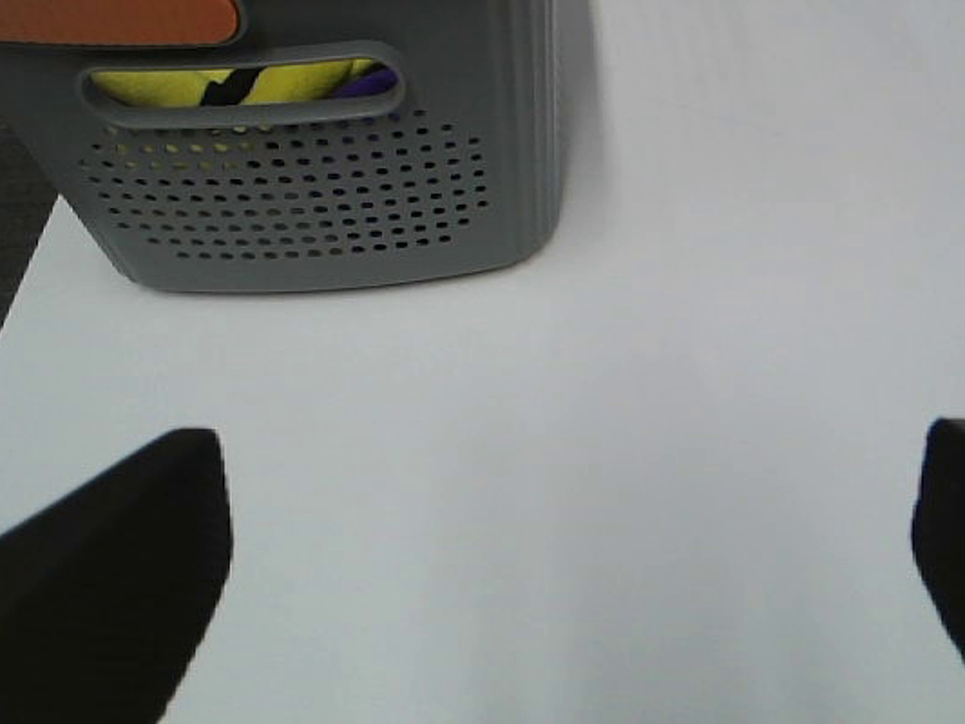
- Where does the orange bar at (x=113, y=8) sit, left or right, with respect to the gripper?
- Left
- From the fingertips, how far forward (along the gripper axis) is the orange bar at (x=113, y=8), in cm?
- 19.5cm
